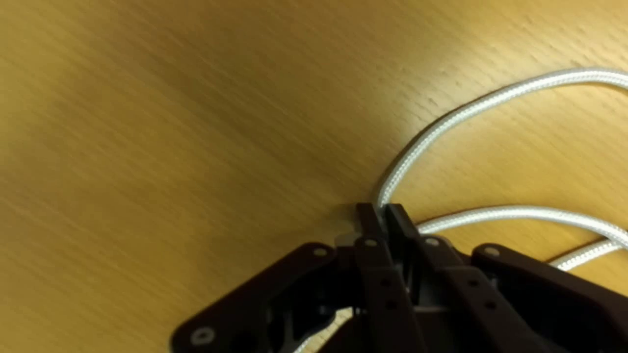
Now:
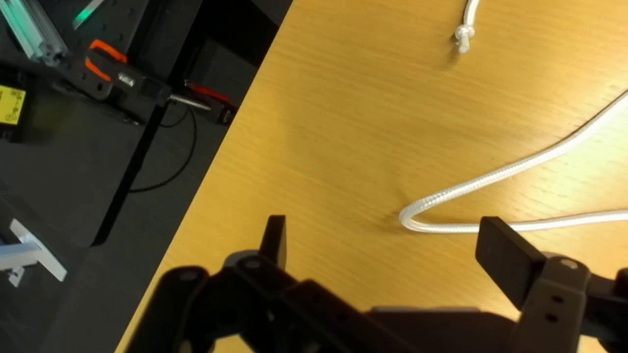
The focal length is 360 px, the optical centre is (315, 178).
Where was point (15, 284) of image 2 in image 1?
out of view
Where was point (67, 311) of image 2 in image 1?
out of view
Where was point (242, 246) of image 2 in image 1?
out of view
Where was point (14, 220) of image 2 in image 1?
out of view
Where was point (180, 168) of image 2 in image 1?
out of view
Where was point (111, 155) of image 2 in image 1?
out of view
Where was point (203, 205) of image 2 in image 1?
out of view
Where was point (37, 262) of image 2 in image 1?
out of view
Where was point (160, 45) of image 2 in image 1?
out of view
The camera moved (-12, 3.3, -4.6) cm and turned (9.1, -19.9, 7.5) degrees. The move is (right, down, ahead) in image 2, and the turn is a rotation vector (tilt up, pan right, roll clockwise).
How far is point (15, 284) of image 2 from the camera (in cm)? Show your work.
Match in image 1: out of view, so can't triangulate
Depth by eye ≈ 192.8 cm
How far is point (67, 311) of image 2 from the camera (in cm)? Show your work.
Match in image 1: out of view, so can't triangulate
Depth by eye ≈ 177.9 cm
